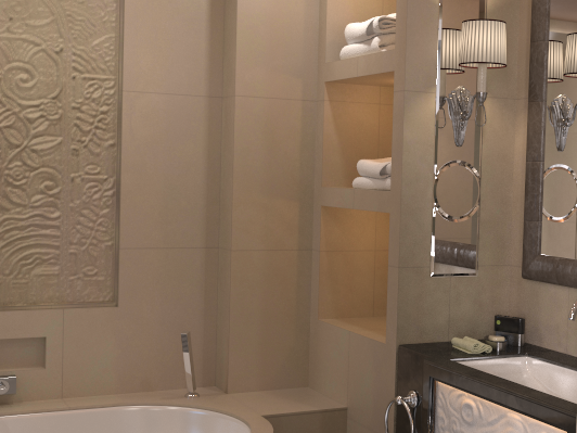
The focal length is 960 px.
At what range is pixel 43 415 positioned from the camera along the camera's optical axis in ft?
12.4

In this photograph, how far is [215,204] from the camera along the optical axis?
4.15m

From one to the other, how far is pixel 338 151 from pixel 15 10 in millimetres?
1398

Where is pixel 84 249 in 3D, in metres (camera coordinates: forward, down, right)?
(3.97, 0.13, -0.82)

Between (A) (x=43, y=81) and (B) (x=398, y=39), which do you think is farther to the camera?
(A) (x=43, y=81)

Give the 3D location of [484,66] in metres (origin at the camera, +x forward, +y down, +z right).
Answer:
(3.39, -0.54, 0.70)

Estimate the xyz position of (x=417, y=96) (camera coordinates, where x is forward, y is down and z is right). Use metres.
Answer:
(3.46, -0.44, 0.47)

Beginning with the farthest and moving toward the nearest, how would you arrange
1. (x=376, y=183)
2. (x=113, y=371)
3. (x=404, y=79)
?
(x=113, y=371) > (x=376, y=183) > (x=404, y=79)

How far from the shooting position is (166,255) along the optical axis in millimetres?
4079

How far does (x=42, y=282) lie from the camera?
12.8 ft

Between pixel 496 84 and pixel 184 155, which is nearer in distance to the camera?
pixel 496 84

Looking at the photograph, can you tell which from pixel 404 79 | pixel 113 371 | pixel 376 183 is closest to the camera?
pixel 404 79

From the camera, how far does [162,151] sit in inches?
159

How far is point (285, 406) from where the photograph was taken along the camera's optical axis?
3854 millimetres

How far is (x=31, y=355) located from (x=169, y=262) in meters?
0.65

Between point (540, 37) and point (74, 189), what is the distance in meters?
1.92

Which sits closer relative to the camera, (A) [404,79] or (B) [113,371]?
(A) [404,79]

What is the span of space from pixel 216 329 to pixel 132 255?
0.49 metres

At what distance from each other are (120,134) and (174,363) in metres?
0.98

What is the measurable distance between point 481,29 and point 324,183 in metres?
1.07

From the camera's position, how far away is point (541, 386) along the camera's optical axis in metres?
3.24

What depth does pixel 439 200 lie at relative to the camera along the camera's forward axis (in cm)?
352

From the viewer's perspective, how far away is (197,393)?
401 cm
